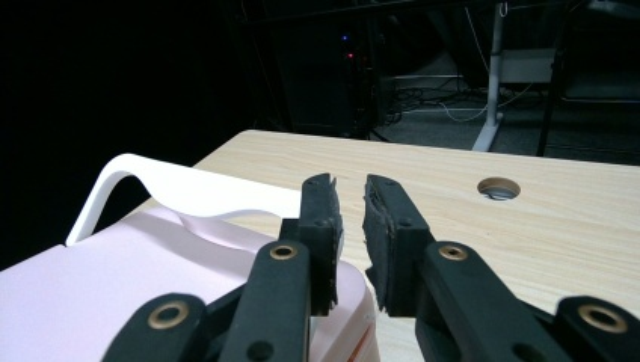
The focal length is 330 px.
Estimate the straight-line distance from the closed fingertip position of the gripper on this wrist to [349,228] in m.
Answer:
0.32

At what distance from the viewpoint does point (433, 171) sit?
48.5 centimetres

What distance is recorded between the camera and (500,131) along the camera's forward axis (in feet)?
5.35

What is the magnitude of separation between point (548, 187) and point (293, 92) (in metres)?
1.47

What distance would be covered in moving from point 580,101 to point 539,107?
2.743 feet

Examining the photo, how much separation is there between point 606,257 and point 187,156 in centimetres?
133.3

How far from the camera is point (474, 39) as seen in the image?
1.75 metres

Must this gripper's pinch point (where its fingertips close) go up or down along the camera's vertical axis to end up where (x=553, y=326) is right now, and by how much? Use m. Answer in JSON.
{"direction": "down", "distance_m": 0.020}

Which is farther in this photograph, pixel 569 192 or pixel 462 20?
pixel 462 20

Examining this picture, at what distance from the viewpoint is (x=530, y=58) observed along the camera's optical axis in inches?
54.41

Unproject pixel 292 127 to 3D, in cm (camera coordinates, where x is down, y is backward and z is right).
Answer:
(-29.5, -182.8, -15.2)

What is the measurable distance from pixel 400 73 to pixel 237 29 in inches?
50.08

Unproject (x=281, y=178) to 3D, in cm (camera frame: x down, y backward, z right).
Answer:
(-0.3, -55.6, -6.4)

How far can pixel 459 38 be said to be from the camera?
183.2 centimetres

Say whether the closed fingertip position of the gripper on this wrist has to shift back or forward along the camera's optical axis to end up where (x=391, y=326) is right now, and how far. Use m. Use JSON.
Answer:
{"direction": "forward", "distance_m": 0.192}

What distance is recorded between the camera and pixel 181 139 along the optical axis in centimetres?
132.3

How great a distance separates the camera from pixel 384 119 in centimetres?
194.1

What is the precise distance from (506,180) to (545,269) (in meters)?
0.15

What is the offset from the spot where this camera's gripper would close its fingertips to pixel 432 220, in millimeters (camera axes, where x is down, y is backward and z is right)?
(43, -291, 130)

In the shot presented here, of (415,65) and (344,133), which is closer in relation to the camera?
(344,133)

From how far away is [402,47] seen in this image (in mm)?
2085

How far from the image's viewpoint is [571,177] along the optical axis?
410mm

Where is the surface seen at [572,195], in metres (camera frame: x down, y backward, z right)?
(0.018, -0.386, 0.301)

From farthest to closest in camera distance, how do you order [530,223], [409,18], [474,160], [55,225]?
1. [409,18]
2. [55,225]
3. [474,160]
4. [530,223]

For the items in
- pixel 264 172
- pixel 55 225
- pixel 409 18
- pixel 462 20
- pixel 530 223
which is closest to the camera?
pixel 530 223

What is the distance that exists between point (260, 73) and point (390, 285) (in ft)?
5.24
